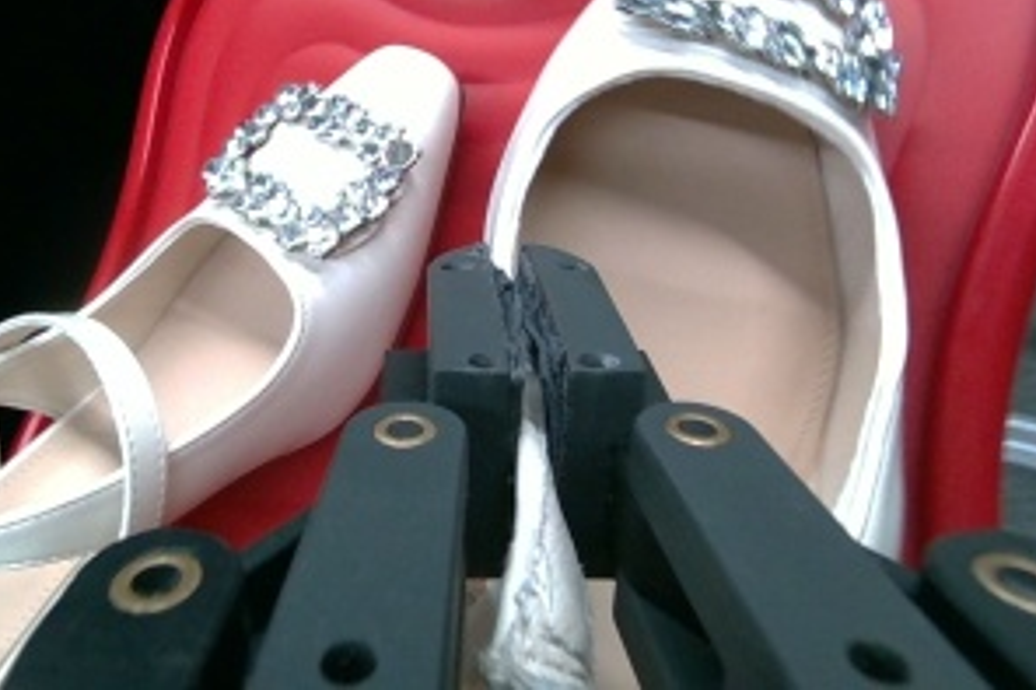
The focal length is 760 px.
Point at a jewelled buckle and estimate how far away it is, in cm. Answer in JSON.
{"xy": [313, 201], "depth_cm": 18.5}
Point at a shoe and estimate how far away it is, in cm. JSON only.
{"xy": [215, 362], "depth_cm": 22.1}
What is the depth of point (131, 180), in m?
0.279
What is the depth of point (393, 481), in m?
0.065
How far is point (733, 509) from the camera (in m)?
0.061
